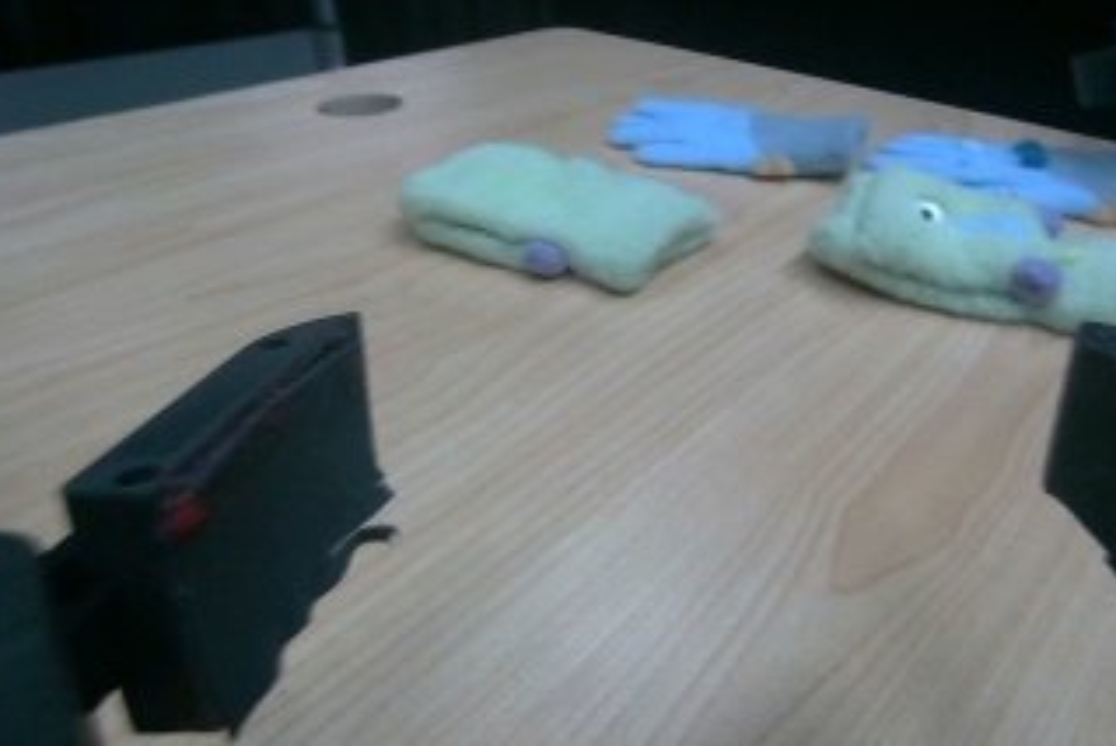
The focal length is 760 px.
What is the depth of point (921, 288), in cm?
26.1
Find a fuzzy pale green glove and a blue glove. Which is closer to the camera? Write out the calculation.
Fuzzy pale green glove: pixel (540, 211), depth ≈ 27.8 cm
Blue glove: pixel (683, 134), depth ≈ 38.8 cm
Compare the depths: 27.8 < 38.8
Closer: fuzzy pale green glove
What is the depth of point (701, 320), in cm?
25.3
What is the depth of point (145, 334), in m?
0.240
